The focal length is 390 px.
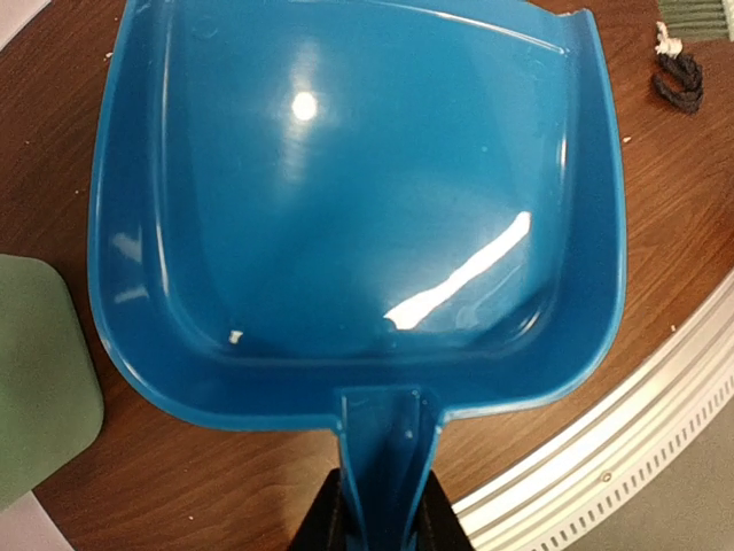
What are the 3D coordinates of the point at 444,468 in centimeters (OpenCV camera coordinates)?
(5.6, 15.0, 29.2)

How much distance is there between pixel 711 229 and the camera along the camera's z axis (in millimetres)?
297

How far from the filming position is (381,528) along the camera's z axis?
7.1cm

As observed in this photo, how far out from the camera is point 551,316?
95mm

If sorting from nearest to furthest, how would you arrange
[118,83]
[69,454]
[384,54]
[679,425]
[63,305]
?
[118,83] → [384,54] → [69,454] → [63,305] → [679,425]

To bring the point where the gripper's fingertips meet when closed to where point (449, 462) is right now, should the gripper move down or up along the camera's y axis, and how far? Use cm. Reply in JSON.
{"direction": "down", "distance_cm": 9.0}

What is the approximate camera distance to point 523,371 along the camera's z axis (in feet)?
0.280

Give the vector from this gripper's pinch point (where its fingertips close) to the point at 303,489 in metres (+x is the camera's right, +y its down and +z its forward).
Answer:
(-0.062, 0.115, 0.195)

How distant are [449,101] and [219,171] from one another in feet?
0.188

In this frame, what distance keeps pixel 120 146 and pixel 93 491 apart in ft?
1.307

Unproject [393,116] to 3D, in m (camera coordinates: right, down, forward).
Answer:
(0.004, -0.040, 0.085)

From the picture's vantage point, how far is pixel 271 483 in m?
0.287

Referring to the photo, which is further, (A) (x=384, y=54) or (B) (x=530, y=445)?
(B) (x=530, y=445)

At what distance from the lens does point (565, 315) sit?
0.300 feet

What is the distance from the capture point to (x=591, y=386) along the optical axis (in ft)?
0.965

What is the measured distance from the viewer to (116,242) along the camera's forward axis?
6.5cm

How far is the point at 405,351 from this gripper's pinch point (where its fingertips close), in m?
0.038

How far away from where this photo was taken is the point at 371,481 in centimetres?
7.4

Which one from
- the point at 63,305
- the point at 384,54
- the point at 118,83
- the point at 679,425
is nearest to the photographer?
the point at 118,83

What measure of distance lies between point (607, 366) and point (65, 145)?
1.790 ft

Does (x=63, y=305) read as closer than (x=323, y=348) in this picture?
No

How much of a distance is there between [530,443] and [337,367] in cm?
27.4

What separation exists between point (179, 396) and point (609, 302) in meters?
0.096

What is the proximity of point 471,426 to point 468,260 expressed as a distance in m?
0.237

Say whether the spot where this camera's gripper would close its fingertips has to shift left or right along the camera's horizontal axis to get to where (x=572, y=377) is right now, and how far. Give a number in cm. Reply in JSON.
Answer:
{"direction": "right", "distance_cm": 4.3}

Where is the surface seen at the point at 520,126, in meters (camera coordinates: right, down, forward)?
(0.038, -0.042, 0.090)
